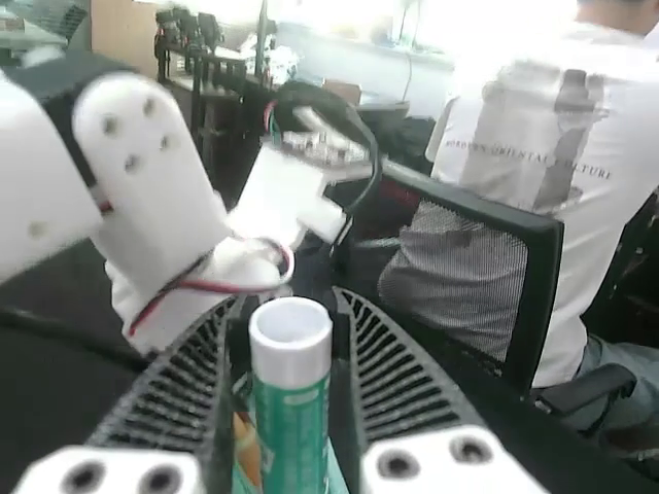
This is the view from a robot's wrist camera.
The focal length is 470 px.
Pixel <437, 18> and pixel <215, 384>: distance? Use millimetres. Looks like 2451 mm.
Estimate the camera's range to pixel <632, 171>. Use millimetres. Estimated at 565 mm.
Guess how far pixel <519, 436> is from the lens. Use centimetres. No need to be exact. Somewhere near 45 cm.
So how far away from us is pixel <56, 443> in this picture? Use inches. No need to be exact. Around 14 in.
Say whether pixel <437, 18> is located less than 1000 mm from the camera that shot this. no
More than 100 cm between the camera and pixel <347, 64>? yes
